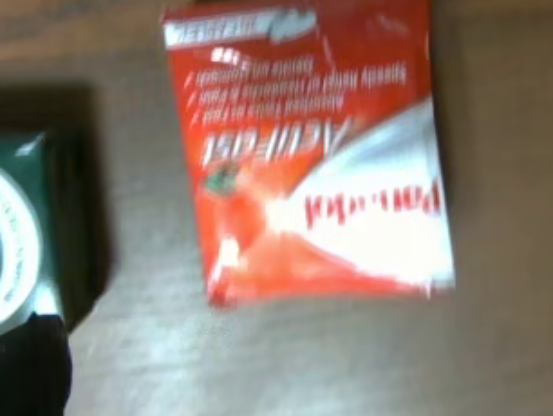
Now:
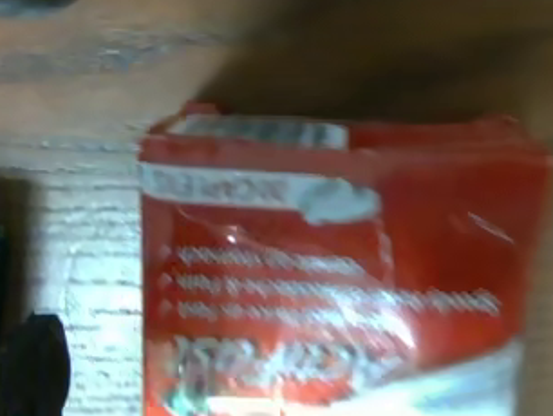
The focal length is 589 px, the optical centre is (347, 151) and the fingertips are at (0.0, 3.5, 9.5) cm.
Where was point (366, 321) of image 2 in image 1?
[324, 102]
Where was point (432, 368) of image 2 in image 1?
[372, 127]
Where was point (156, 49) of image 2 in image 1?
out of view
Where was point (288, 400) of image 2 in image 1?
[284, 169]
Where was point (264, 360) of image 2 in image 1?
[264, 143]
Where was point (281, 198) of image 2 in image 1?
[254, 27]
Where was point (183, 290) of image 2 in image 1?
[203, 103]
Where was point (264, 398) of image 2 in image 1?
[269, 171]
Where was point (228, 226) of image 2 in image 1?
[224, 54]
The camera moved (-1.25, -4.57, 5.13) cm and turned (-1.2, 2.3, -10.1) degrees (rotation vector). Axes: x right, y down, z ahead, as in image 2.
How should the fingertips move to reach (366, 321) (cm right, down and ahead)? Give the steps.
In image 1: (324, 102)
Lens distortion: small
Corrected for the turn = (324, 102) rotated by (1.2, -2.3, 10.1) degrees = (310, 84)
Parallax in y = 84 - 321 = -237 px
Pixels from centre = 84 - 151 = -67 px
Depth = (focal length * move down - pixels from centre * move ahead) / parallax = (589 * (-4.57) - (-67) * 5.13) / (-237) = (-2691.73 - (-343.71)) / (-237) = -2348.02 / (-237) = 9.9 cm
Right of the camera = (x - centre x) * depth / focal length = (366 - 347) * 9.9 / 589 = 0.3 cm
Down from the camera = (y - centre y) * depth / focal length = (321 - 151) * 9.9 / 589 = 2.9 cm
Offset = (right, down, depth) - fingertips = (0.3, 2.9, 9.9) - (0.0, 3.5, 9.5) = (0.3, -0.6, 0.4) cm
Would the fingertips close on that exact spot? maybe
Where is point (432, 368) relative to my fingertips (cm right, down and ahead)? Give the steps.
In image 1: (372, 127)
Lens distortion: small
Corrected for the turn = (372, 127) rotated by (1.2, -2.3, 10.1) degrees = (353, 117)
Parallax in y = 117 - 368 = -251 px
Pixels from centre = 117 - 151 = -34 px
Depth = (focal length * move down - pixels from centre * move ahead) / parallax = (589 * (-4.57) - (-34) * 5.13) / (-251) = (-2691.73 - (-174.42)) / (-251) = -2517.31 / (-251) = 10.0 cm
Right of the camera = (x - centre x) * depth / focal length = (432 - 347) * 10.0 / 589 = 1.4 cm
Down from the camera = (y - centre y) * depth / focal length = (368 - 151) * 10.0 / 589 = 3.7 cm
Offset = (right, down, depth) - fingertips = (1.4, 3.7, 10.0) - (0.0, 3.5, 9.5) = (1.4, 0.2, 0.5) cm
Would the fingertips close on that exact spot? yes
